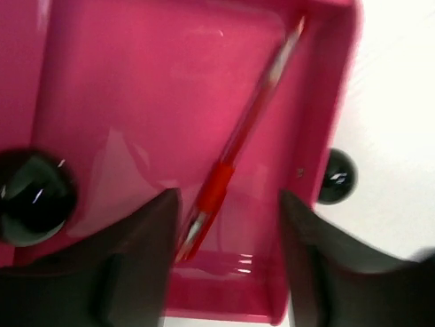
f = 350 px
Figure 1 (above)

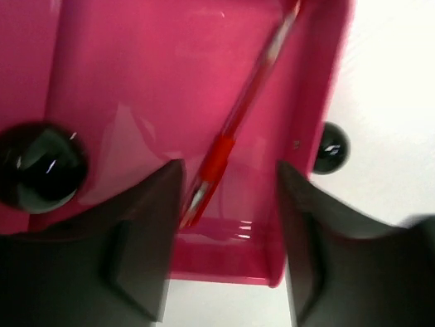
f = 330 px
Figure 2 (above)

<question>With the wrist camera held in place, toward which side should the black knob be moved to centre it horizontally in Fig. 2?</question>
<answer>Right.</answer>
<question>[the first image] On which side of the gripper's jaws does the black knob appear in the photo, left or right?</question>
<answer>Left.</answer>
